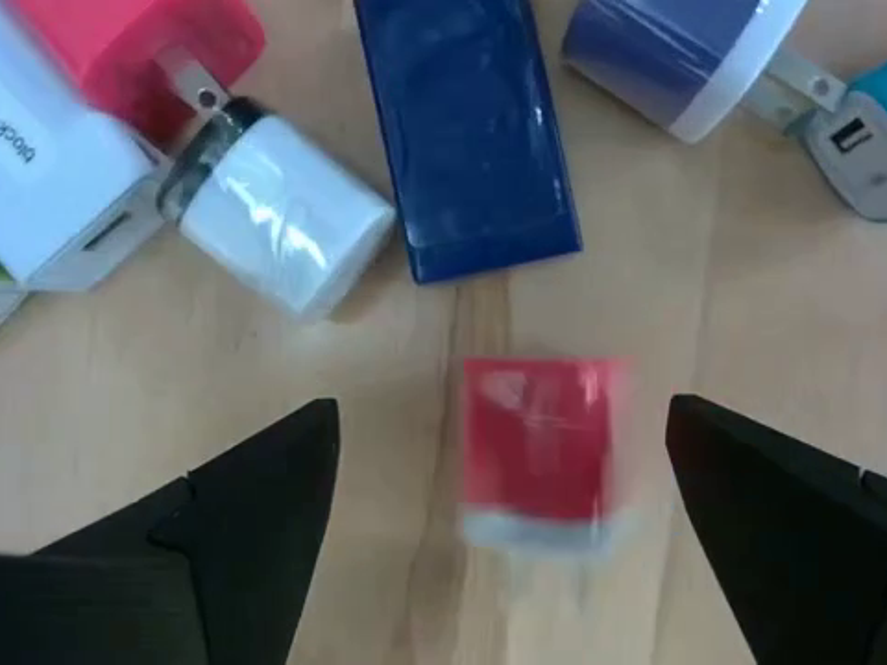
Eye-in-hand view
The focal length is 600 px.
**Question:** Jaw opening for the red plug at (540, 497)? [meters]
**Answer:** 0.027 meters

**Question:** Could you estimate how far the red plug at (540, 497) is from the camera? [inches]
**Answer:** 4.2 inches

